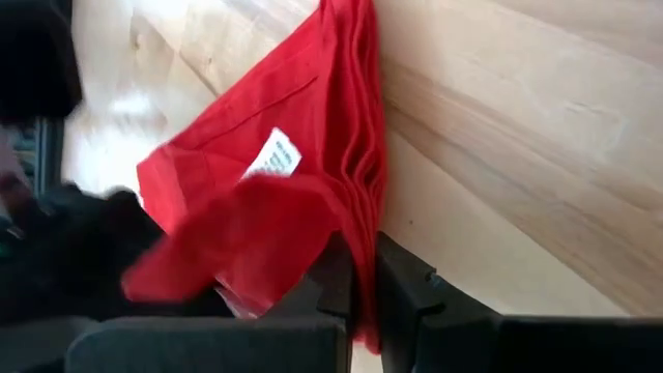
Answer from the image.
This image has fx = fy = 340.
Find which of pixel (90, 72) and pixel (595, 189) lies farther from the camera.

pixel (90, 72)

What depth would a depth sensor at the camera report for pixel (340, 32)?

12.4 cm

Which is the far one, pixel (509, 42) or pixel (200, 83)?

pixel (200, 83)

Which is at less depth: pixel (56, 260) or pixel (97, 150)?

pixel (56, 260)

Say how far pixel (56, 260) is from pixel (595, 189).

15.5 cm

